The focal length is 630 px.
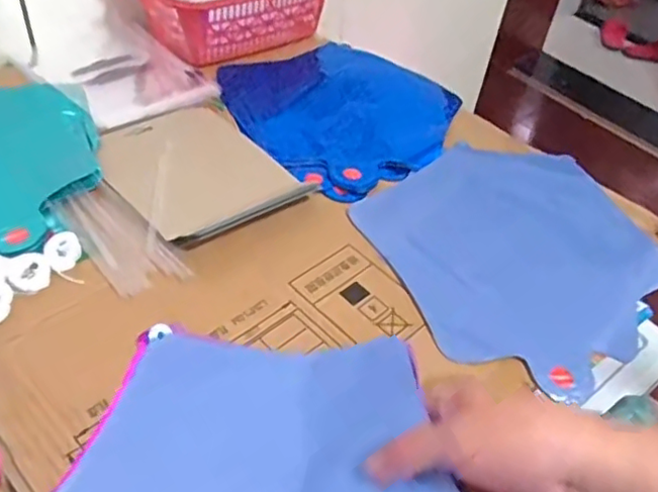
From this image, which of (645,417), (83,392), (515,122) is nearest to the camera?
(83,392)

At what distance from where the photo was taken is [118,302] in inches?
16.69

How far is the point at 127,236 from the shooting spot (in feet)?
1.521

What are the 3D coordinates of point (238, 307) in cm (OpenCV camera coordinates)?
(-6.3, 4.3, 43.5)

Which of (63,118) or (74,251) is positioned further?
(63,118)

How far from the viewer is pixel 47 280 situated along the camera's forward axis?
43.3cm

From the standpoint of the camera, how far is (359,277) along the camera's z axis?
46.6 centimetres

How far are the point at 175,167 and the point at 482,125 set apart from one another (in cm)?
31.4

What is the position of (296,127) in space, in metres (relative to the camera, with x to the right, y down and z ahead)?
(-0.031, -0.113, 0.603)

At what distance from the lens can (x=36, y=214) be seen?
48.1 centimetres

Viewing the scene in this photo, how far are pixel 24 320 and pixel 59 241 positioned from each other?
6.8cm

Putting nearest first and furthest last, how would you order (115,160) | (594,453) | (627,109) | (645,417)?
(594,453) < (115,160) < (645,417) < (627,109)

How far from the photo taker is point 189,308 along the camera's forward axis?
0.427 metres

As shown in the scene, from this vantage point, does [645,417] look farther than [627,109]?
No

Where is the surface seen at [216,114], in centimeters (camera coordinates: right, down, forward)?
(-10.7, -12.5, 60.1)

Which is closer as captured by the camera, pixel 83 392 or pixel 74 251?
pixel 83 392

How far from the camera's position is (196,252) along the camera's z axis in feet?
1.517

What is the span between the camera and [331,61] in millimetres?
716

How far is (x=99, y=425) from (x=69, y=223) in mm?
172

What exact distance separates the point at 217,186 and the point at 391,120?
0.199 meters

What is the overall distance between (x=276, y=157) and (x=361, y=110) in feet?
0.372

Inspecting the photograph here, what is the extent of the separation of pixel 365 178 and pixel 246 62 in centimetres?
24.2

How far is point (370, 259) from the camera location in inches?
18.82
